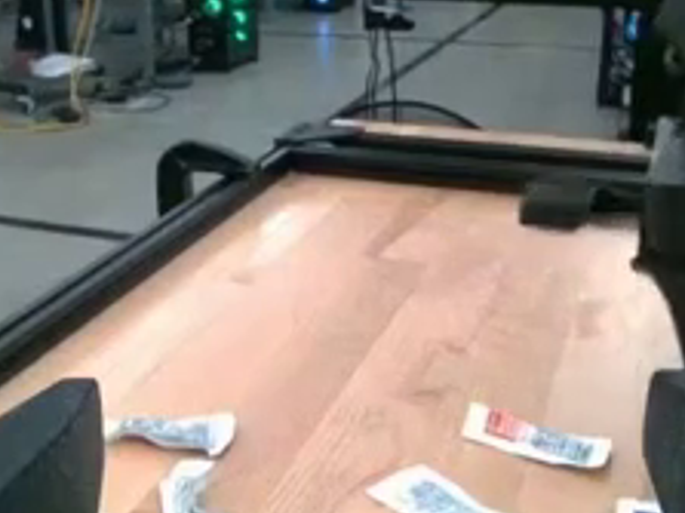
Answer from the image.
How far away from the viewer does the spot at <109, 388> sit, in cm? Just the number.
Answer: 48.1
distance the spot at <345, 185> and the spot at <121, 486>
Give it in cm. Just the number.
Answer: 41.1
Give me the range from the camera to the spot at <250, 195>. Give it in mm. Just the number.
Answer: 745
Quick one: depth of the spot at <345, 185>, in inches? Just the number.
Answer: 30.5
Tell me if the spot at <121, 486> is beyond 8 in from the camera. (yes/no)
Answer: Yes.
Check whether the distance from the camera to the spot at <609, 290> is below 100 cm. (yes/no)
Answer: Yes.
